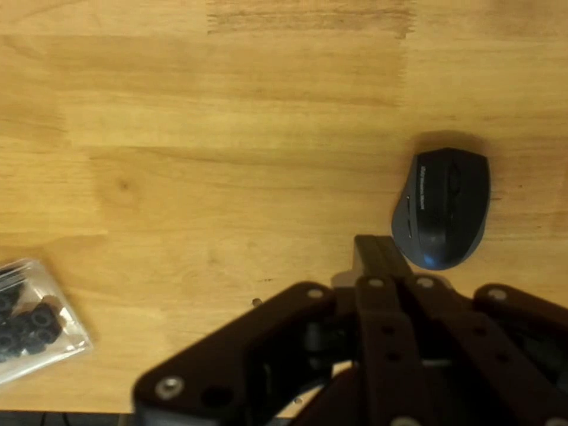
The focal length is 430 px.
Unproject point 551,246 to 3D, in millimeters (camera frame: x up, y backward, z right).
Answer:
(-27, -348, 217)

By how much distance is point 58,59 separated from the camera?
11.84 inches

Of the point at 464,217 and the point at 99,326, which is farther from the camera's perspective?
the point at 99,326

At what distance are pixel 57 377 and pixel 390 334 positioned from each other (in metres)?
0.454

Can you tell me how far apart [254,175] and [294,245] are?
0.228 ft

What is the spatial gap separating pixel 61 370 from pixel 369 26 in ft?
1.396

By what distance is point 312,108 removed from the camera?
1.007 feet

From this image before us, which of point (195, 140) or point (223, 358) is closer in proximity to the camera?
point (223, 358)

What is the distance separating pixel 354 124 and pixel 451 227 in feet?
0.329

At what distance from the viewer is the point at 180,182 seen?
0.338 m

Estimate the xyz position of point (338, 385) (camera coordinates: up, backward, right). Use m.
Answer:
(-0.036, -0.090, 0.011)

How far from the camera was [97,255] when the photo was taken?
1.224 ft

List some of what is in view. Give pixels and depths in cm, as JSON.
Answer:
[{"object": "tabletop", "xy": [238, 194], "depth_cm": 34.0}, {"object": "black mouse", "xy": [448, 204], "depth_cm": 30.0}]

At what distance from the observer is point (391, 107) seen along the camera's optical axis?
304 millimetres

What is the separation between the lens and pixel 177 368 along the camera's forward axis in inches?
3.58

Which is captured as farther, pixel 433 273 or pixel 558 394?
pixel 433 273

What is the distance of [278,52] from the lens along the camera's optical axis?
0.956ft

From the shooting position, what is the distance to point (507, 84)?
29.3cm
